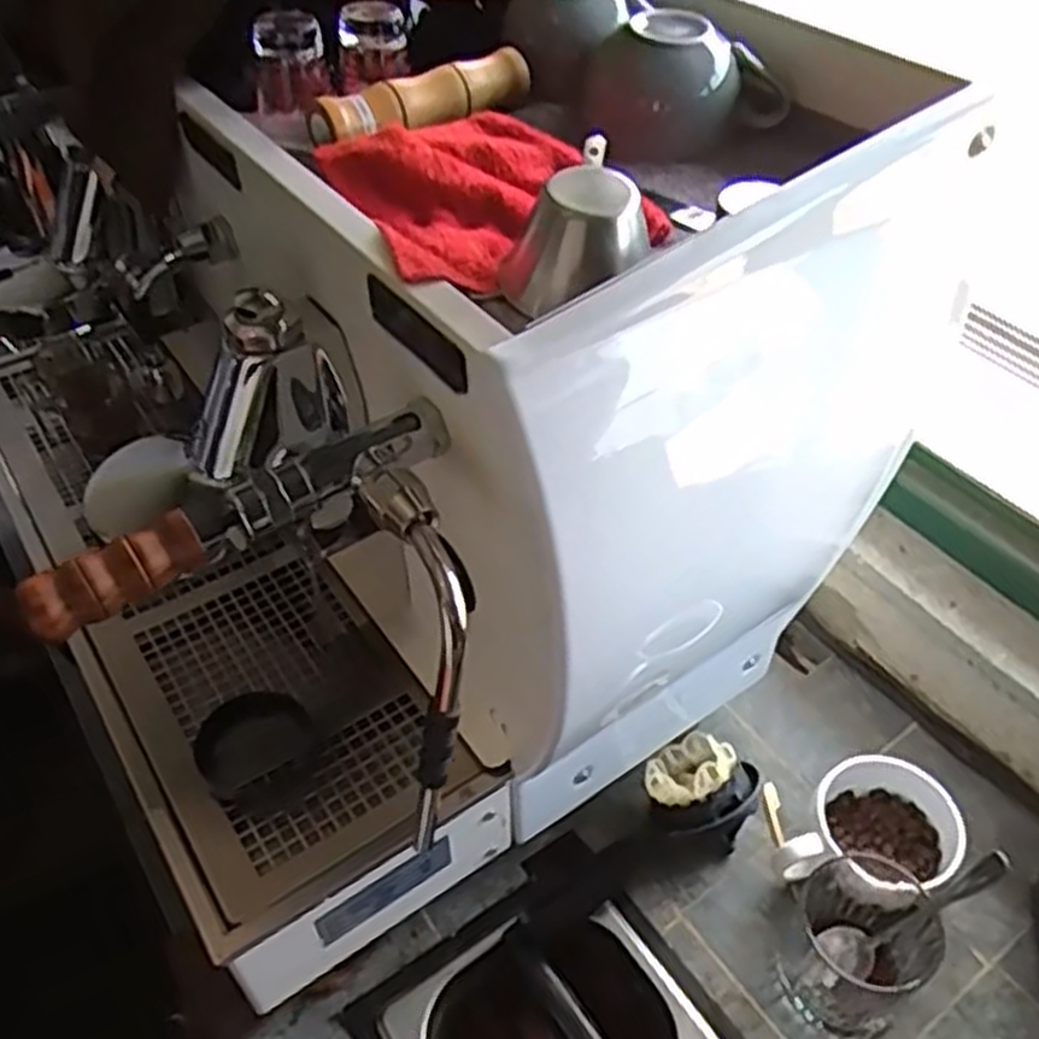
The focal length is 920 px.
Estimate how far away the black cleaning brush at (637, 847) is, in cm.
66.3
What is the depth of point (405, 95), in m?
0.526
